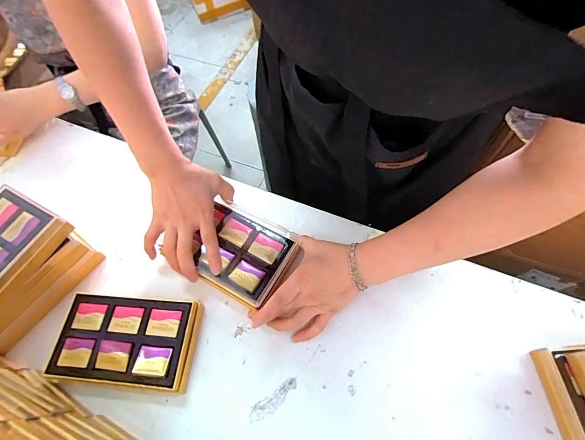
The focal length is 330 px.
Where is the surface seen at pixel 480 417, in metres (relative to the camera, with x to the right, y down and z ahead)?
(0.207, 0.217, 0.366)

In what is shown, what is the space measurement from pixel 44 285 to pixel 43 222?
0.09 meters

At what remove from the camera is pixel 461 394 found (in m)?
0.38

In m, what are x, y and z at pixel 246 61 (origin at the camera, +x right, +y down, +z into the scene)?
(-0.251, -0.865, 1.820)

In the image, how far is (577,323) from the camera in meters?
0.41

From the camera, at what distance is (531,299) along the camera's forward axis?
0.42m

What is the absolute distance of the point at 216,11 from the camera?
2027 mm

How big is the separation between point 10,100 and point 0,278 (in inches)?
13.67

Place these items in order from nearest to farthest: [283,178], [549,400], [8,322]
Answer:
[549,400] → [8,322] → [283,178]

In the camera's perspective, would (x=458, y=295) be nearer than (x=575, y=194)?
No

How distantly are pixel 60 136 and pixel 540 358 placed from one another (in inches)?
32.41

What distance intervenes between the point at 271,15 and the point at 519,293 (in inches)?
17.10

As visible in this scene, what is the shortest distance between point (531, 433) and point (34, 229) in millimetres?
609

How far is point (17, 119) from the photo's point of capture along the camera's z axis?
22.49 inches

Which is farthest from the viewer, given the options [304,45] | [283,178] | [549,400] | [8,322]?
[283,178]

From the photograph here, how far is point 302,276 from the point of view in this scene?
0.39m

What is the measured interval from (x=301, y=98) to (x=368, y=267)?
0.21 m

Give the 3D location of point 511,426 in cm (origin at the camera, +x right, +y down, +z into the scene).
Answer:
(23.6, 22.3, 35.9)

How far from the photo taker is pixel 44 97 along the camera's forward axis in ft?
1.92

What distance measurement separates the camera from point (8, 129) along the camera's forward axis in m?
0.56

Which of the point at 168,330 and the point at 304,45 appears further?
the point at 168,330

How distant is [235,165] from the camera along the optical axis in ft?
5.03

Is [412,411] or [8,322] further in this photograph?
[8,322]
